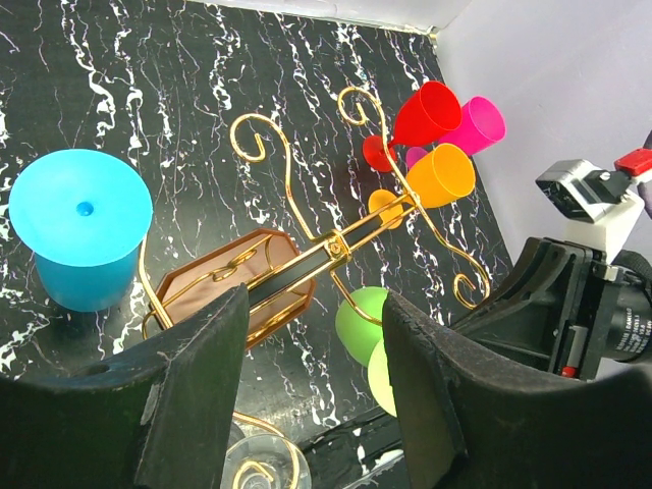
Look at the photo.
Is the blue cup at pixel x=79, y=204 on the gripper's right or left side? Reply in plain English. The side of the gripper that the blue cup at pixel x=79, y=204 is on is the left.
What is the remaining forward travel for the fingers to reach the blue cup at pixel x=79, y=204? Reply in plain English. To be level with the blue cup at pixel x=79, y=204, the gripper must still advance 9.1 cm.
